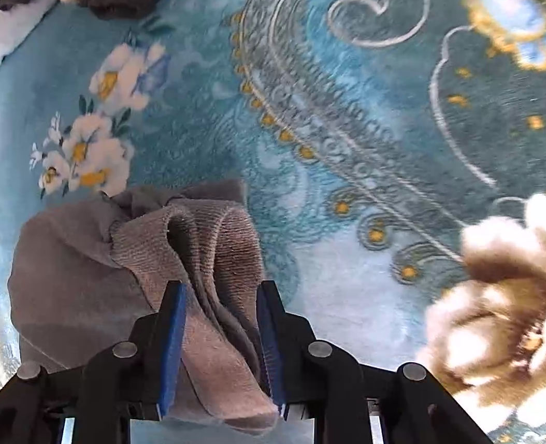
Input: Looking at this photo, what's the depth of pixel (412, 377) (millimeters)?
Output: ~70 millimeters.
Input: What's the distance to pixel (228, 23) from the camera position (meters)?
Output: ~0.193 meters.
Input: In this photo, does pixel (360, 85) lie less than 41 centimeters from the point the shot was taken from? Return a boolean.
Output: True
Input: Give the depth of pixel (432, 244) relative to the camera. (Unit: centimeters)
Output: ~15.9 centimeters.
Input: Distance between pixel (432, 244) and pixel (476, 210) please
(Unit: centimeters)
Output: ~3.2 centimeters.
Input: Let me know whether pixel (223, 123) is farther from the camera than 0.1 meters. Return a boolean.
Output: True
